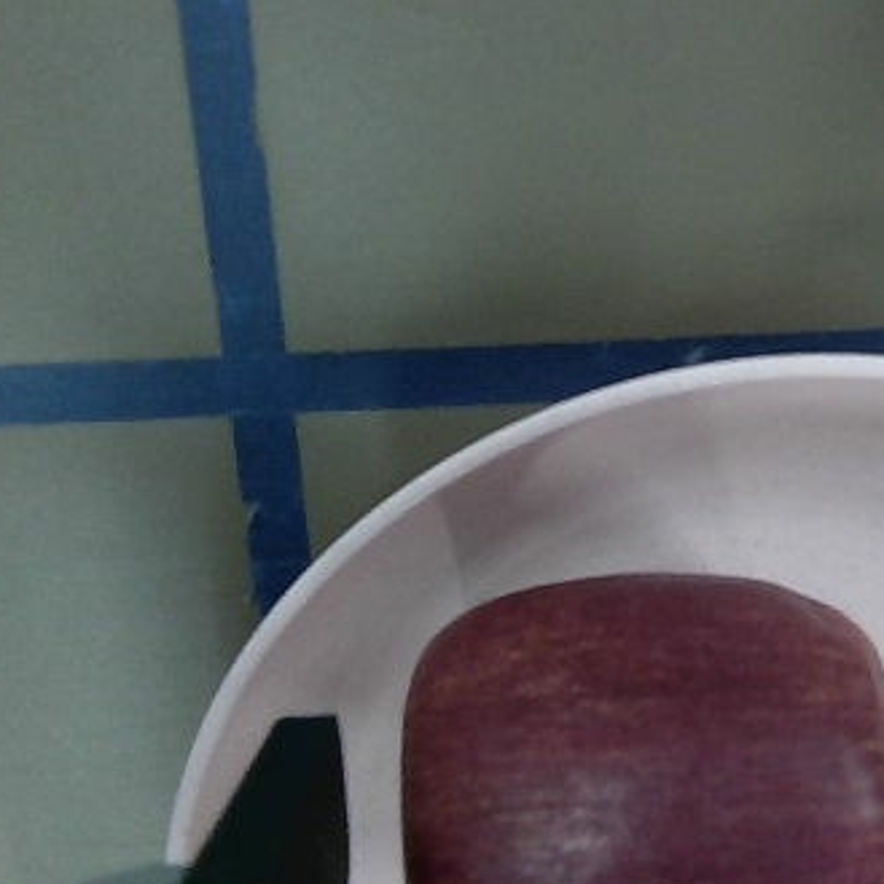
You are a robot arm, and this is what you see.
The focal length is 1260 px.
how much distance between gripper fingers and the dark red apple approximately 22 millimetres
